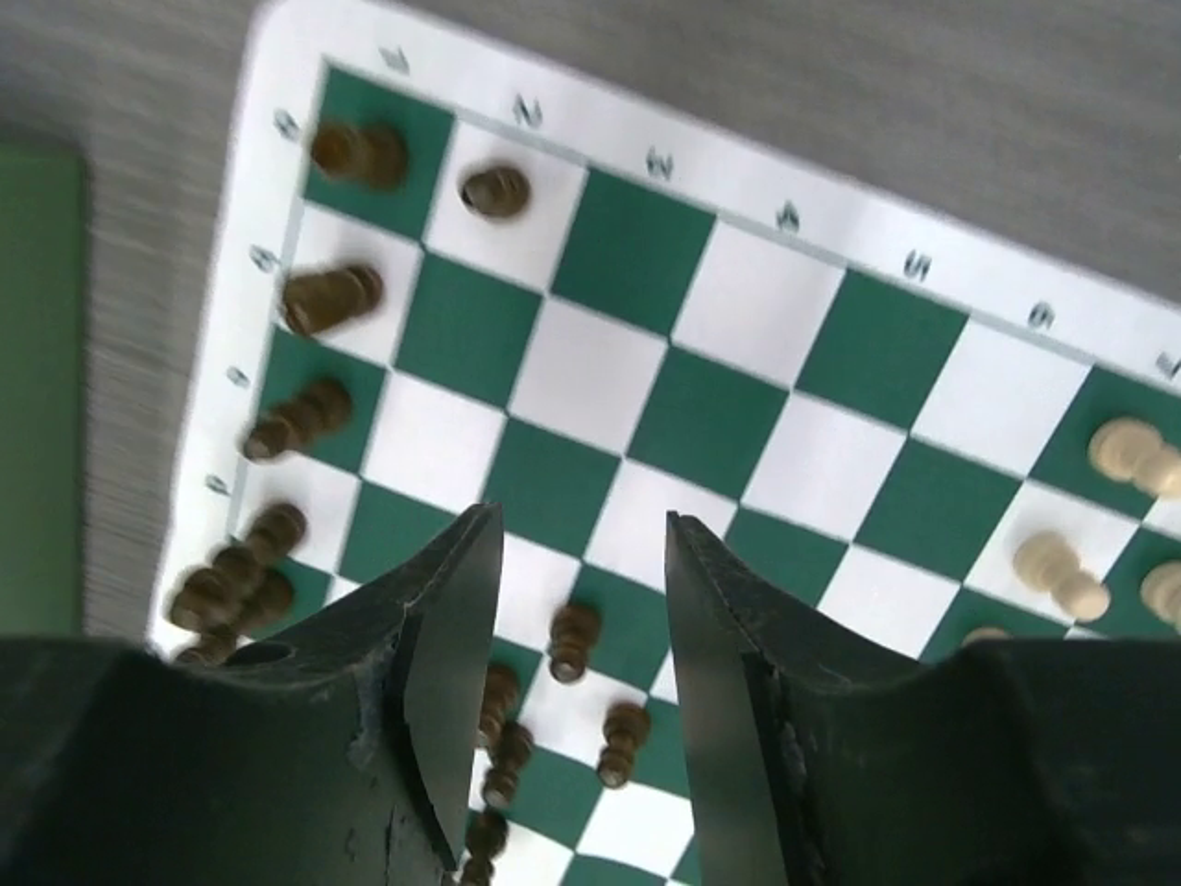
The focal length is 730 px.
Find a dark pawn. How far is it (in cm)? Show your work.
Pixel: (630, 724)
Edge pixels: (607, 787), (634, 705)
Size in the image = √((634 - 607)² + (787 - 705)²) = 86 px
Real size ≈ 2.7 cm
Distance = focal length × real size / size in the image = 730 × 2.7 / 86 = 22.9 cm
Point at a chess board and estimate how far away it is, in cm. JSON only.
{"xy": [724, 333], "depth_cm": 20.1}
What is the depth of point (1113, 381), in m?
0.196
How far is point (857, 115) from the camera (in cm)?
18.3
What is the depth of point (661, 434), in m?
0.212
